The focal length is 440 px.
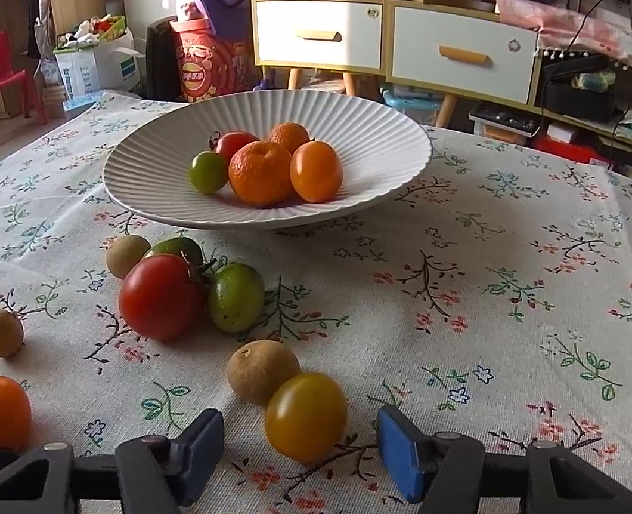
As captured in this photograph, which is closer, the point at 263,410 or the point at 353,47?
the point at 263,410

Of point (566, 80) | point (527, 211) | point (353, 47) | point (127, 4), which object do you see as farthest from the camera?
point (127, 4)

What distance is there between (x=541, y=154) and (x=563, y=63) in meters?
0.760

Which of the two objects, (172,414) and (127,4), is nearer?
(172,414)

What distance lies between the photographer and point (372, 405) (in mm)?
167

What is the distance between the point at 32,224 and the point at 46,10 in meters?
1.664

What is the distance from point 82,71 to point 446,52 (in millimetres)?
1261

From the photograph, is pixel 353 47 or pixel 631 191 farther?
pixel 353 47

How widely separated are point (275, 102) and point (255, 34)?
3.242 ft

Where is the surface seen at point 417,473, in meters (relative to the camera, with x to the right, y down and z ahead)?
(0.023, 0.047, 0.087)

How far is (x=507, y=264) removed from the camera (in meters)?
0.243

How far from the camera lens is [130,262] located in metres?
0.226

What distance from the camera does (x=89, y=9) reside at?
1509mm

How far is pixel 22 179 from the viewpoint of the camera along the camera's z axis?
360 millimetres

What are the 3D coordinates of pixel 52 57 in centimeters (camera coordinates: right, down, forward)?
(-105.4, -86.3, 146.1)

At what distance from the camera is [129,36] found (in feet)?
4.797

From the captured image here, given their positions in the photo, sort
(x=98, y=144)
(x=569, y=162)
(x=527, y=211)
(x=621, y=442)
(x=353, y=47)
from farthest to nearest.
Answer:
(x=353, y=47) > (x=98, y=144) > (x=569, y=162) > (x=527, y=211) > (x=621, y=442)

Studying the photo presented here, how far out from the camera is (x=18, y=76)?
147.3 centimetres

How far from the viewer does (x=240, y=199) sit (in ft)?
0.896

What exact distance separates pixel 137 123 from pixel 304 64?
86.3cm

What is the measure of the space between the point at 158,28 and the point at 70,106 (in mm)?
414

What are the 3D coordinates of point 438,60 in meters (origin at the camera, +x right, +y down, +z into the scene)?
(0.314, -0.512, 1.037)

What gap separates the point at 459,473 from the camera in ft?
0.244
